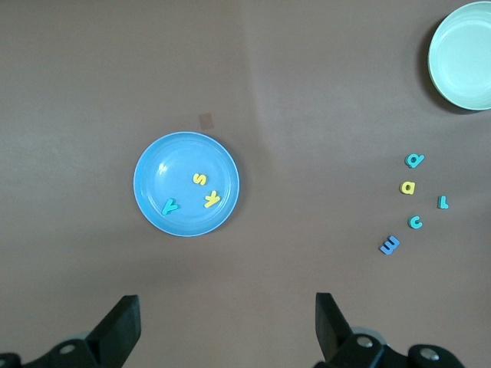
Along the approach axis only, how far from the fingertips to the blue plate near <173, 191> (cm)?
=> about 41.4 centimetres
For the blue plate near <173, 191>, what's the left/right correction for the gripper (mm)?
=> 135 millimetres to the left
